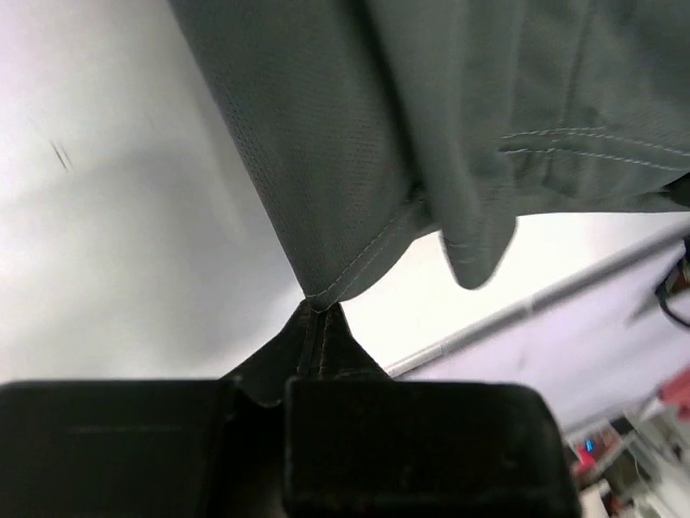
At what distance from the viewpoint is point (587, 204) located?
8.31 inches

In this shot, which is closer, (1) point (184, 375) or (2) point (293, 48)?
(2) point (293, 48)

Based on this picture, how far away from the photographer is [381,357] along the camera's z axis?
259mm

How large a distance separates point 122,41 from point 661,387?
82.8 centimetres

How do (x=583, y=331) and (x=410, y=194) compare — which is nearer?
(x=410, y=194)

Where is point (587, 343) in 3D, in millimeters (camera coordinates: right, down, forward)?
(230, 74, 385)

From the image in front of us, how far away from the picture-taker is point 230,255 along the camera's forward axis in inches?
6.39

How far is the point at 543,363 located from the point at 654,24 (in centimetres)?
28.8

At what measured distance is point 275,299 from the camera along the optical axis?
0.619 feet

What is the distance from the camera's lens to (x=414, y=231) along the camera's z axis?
0.169 m

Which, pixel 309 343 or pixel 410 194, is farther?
pixel 410 194

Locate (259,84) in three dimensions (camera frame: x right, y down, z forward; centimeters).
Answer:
(-2.0, -4.6, 10.9)

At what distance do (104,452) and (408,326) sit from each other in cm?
22.4

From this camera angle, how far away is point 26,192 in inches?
4.71

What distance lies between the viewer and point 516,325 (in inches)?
11.80

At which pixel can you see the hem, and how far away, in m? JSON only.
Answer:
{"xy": [356, 270], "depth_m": 0.147}

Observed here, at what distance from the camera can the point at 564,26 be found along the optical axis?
14.9 centimetres

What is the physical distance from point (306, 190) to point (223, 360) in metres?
0.113
